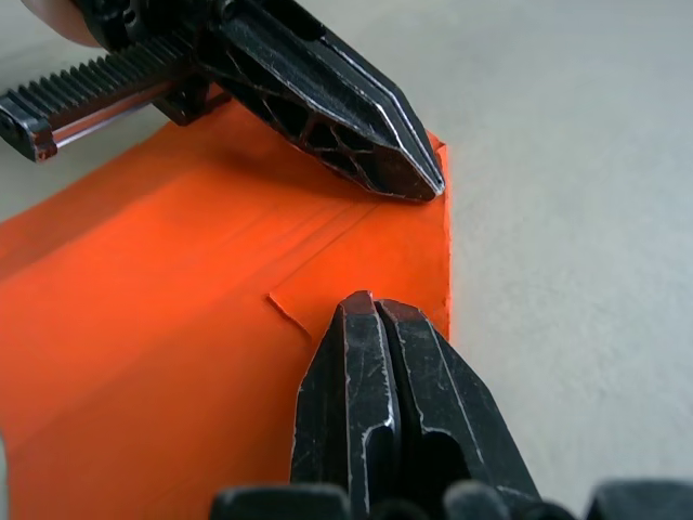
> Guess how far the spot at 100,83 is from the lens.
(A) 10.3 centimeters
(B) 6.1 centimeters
A
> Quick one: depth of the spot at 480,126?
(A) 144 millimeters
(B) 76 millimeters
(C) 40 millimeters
A
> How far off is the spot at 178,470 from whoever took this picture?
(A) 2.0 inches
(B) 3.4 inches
B
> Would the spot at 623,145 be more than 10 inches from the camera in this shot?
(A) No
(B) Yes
A
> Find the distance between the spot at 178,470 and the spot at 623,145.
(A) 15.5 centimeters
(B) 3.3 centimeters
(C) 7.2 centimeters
A
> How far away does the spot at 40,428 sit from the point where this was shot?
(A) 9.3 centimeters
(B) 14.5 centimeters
A
